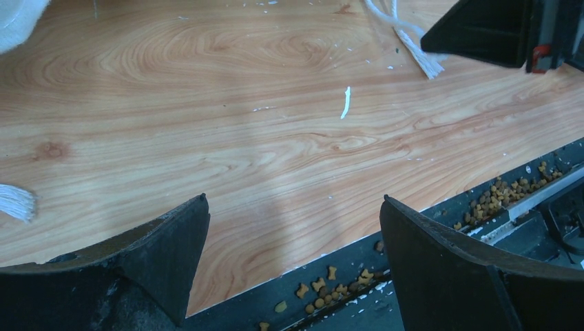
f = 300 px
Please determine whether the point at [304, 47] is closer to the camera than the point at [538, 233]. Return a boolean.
true
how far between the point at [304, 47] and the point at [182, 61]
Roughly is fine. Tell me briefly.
Estimated: 103 millimeters.
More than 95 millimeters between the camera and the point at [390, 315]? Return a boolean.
true
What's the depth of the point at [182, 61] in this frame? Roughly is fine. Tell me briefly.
210 millimeters.
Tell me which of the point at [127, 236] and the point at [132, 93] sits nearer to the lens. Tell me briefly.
Should be the point at [127, 236].
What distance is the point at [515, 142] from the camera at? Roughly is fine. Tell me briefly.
Maybe 339 millimeters.
